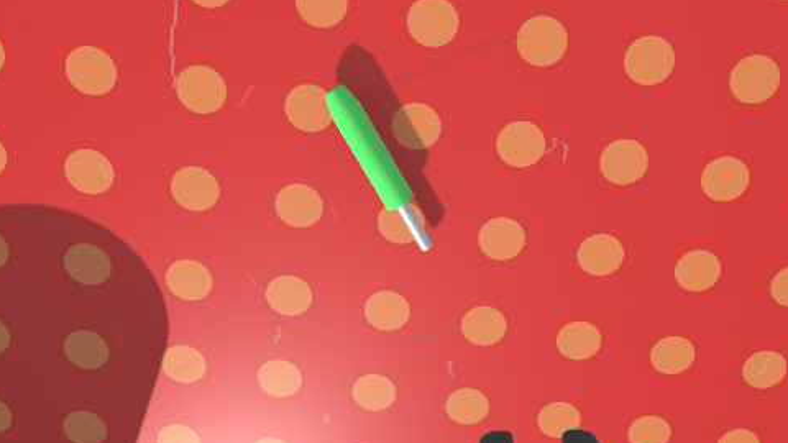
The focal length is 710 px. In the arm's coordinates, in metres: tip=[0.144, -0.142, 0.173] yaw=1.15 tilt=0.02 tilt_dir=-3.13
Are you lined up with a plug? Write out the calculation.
Plug: at (375, 158)
Where the gripper would land: (513, 184)
Gap right in the image ~ -0.042 m
Gap up in the image ~ 0.012 m
Image right, in the arm's axes = (cos(yaw), sin(yaw)) = (cos(1.15), sin(1.15)) = (0.408, 0.913)
Image up, in the arm's axes = (-sin(yaw), cos(yaw)) = (-0.913, 0.408)
Move = gap right * image right + gap up * image up = -0.042 * (0.408, 0.913) + 0.012 * (-0.913, 0.408) = (-0.028, -0.033) m
Goal = tip + move = (0.144, -0.142) + (-0.028, -0.033) = (0.116, -0.175) m
Length of the move = sqrt((-0.028)**2 + (-0.033)**2) = 0.043 m
Lined up (within 0.02 m)? 0.043 >= 0.02, so no
